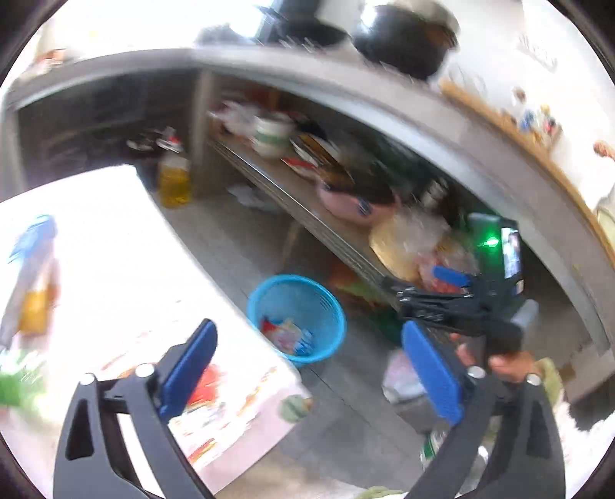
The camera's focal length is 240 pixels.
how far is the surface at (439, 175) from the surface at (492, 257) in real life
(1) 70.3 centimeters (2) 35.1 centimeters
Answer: (1) 70.3 centimeters
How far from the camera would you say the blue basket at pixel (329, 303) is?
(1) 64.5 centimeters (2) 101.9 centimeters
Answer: (1) 64.5 centimeters
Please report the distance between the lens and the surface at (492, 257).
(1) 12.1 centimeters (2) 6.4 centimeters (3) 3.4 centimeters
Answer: (1) 12.1 centimeters
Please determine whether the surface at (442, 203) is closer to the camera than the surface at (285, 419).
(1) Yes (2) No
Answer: (2) No
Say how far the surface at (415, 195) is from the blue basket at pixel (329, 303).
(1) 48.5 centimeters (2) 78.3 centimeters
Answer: (1) 48.5 centimeters
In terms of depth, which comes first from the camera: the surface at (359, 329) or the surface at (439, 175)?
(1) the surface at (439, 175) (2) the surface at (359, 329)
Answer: (1) the surface at (439, 175)
